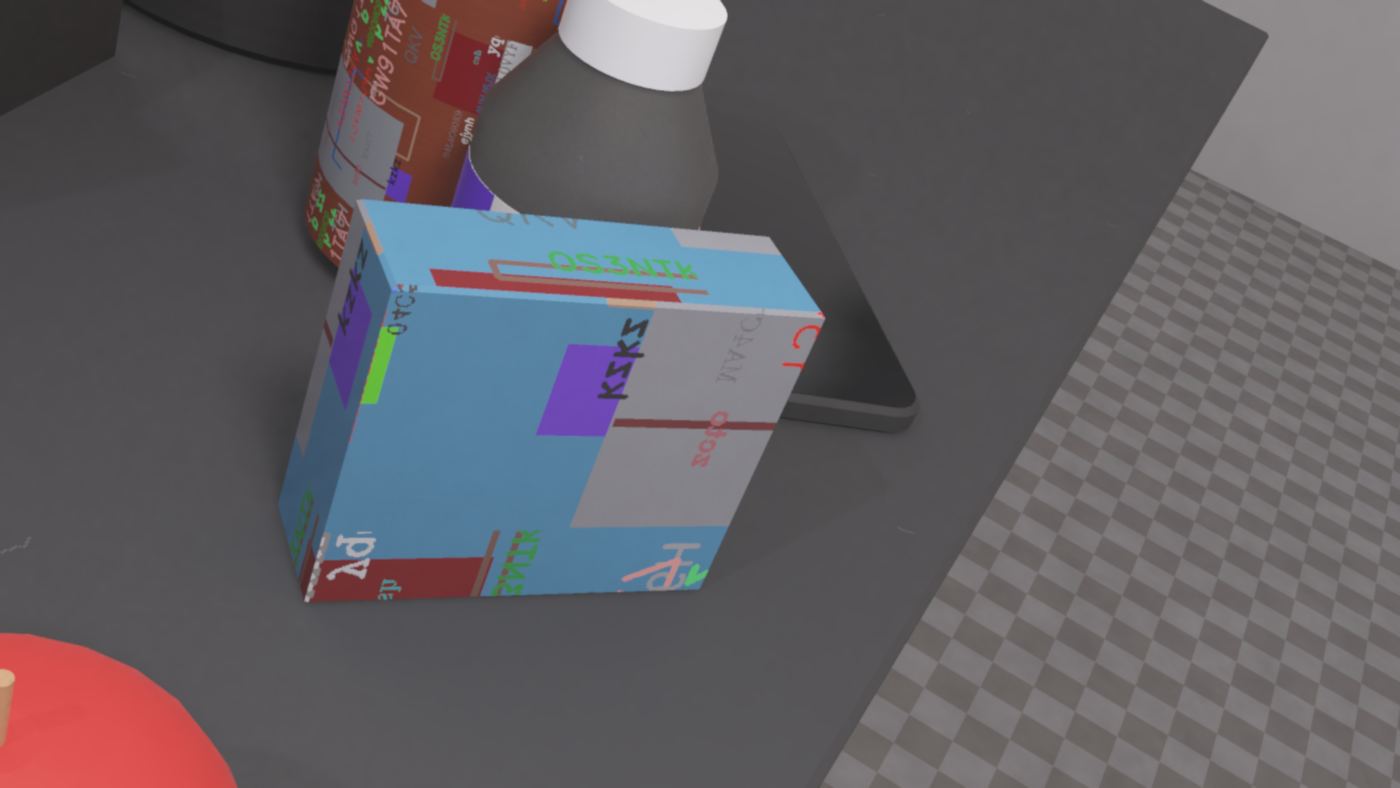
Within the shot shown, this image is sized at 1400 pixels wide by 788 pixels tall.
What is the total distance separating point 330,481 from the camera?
0.938 feet

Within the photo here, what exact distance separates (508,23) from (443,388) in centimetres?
9.7

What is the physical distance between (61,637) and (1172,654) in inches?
69.42

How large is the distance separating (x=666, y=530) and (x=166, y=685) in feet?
0.327

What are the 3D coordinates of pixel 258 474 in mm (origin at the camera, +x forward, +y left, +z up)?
(322, 88, -16)

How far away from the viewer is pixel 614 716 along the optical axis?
303 mm

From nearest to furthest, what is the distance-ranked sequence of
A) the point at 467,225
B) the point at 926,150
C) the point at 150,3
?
the point at 467,225 → the point at 150,3 → the point at 926,150

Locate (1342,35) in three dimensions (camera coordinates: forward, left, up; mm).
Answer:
(3038, -1211, 676)

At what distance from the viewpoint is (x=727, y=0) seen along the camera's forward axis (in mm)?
627

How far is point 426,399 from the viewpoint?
27.7 centimetres

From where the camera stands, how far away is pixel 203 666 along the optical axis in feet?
0.915

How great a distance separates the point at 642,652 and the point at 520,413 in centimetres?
6.1

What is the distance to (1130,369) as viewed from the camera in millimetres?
2440

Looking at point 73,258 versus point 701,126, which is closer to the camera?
point 701,126

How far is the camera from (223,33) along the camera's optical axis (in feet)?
1.478

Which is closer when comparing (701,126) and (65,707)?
(65,707)

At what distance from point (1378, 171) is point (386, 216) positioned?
3.181 m

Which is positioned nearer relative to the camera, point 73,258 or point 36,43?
point 73,258

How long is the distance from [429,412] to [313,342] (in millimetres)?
94

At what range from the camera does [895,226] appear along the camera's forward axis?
51.5 centimetres

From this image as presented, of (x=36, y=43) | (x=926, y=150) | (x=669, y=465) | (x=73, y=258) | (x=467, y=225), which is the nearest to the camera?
(x=467, y=225)

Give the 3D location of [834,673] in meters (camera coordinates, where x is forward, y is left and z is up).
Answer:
(0.333, -0.028, -0.058)

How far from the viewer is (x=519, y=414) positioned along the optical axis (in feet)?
0.944
